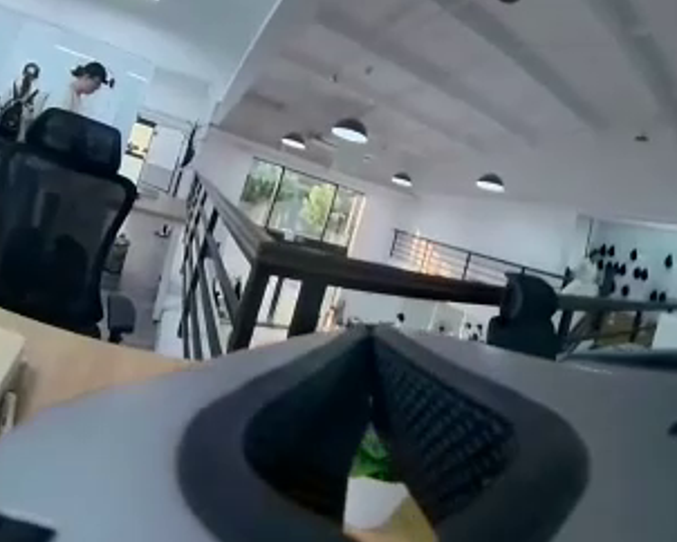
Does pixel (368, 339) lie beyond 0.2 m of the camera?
no
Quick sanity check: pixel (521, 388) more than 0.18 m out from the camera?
no
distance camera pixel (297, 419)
About 0.088 m.
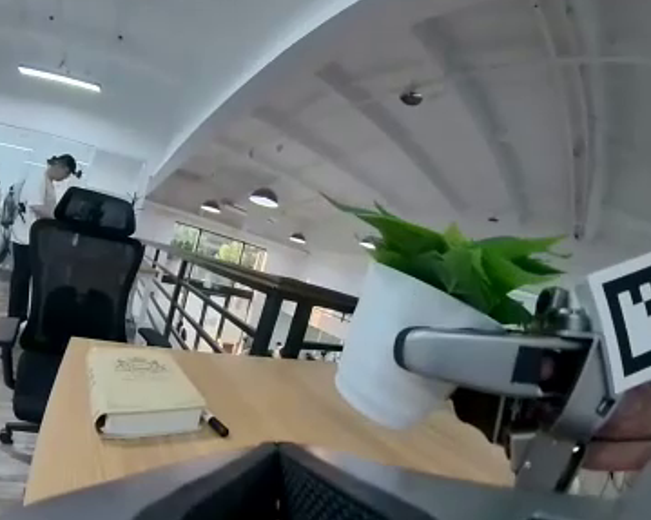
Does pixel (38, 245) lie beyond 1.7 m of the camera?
no
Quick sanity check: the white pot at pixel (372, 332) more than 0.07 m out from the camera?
yes
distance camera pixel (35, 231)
About 0.718 m.
